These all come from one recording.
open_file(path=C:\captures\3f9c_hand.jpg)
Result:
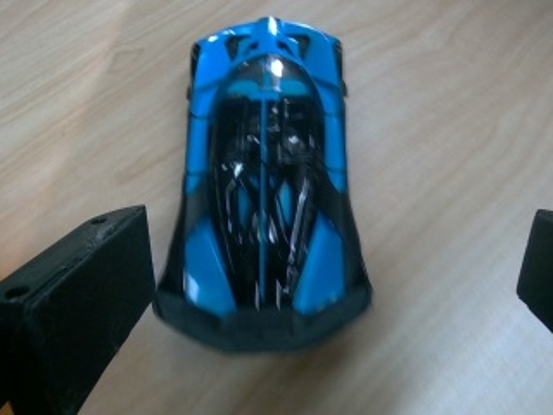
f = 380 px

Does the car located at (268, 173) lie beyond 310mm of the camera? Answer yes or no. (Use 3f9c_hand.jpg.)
no
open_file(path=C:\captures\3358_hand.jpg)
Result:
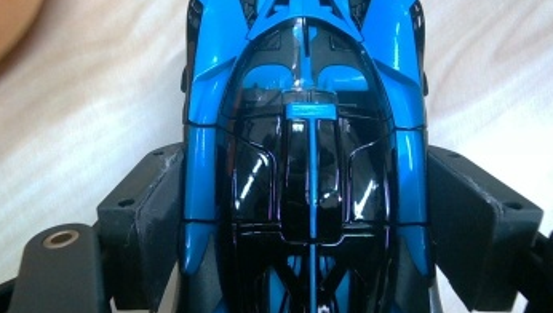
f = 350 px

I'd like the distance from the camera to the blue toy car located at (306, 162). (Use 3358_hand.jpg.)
76mm
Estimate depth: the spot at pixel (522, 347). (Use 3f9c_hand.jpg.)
135mm
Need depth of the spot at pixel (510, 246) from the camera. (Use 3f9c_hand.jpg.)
149mm
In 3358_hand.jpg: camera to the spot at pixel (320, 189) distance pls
75mm
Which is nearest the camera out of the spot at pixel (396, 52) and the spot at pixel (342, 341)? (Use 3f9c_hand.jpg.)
the spot at pixel (342, 341)
